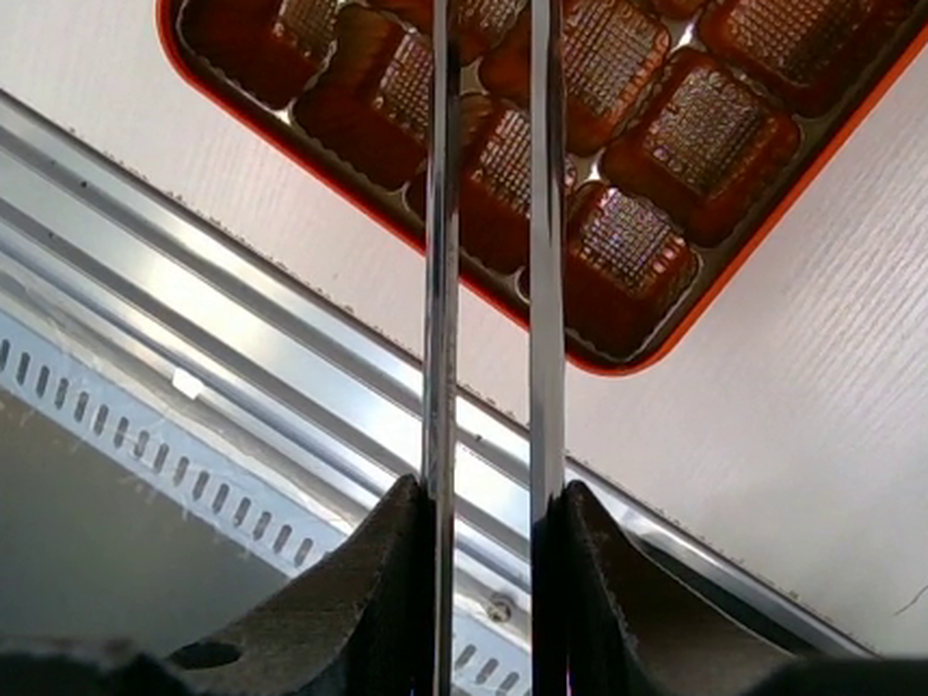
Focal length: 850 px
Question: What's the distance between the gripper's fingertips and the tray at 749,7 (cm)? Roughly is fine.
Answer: 18 cm

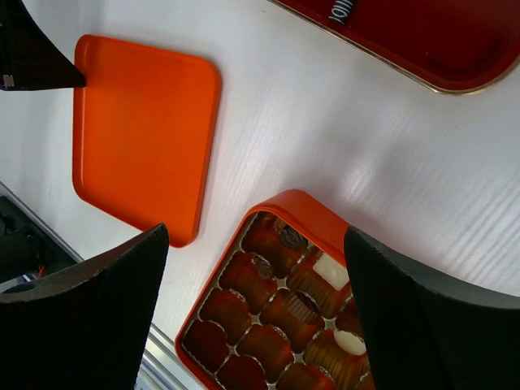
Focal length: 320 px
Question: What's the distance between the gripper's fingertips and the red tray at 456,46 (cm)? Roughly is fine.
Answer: 17 cm

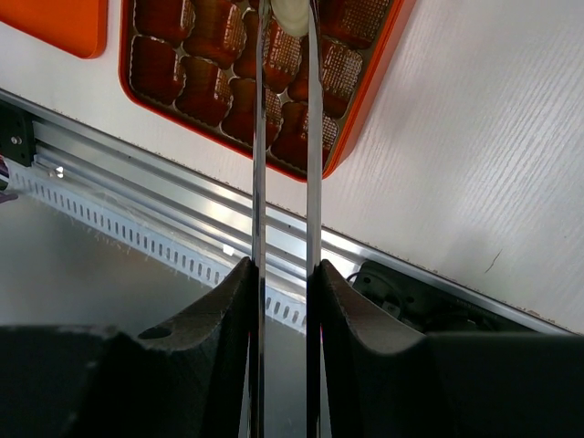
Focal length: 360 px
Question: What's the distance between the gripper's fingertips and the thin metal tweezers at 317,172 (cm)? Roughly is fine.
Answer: 4 cm

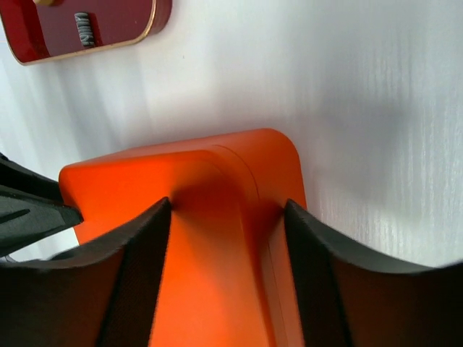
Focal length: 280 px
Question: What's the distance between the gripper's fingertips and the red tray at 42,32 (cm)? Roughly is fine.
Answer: 29 cm

